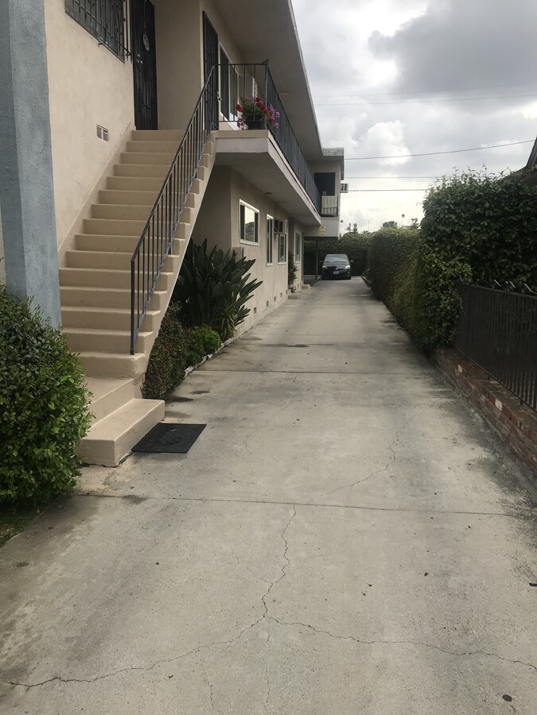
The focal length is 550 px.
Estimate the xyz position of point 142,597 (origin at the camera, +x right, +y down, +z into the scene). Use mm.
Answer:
(-633, 1209, 2773)

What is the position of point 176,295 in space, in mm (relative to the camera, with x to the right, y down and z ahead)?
(-1483, -1004, 8844)

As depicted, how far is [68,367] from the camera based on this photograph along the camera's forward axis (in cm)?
360

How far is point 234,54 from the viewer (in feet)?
40.9

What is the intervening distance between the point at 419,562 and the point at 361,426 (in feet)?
8.02

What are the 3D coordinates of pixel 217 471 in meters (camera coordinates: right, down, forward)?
(-0.40, 0.91, 4.37)

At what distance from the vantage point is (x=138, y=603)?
2.72 m

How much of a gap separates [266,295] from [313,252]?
29.8 m

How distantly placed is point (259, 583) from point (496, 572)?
128 cm

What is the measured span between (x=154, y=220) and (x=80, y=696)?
629 cm

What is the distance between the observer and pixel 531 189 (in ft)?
25.3

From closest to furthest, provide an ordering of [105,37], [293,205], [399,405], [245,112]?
[399,405] → [105,37] → [245,112] → [293,205]

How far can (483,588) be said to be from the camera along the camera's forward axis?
2842 mm

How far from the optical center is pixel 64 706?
83.0 inches

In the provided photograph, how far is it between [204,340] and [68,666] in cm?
625

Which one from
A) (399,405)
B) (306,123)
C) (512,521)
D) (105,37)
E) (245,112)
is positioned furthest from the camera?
(306,123)

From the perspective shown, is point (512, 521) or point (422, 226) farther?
point (422, 226)

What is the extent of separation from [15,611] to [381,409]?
14.0ft

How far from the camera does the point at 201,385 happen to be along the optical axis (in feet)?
23.5

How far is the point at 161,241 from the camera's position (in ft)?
21.4

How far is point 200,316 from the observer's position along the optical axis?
29.3ft

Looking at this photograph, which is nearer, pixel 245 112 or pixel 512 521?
pixel 512 521
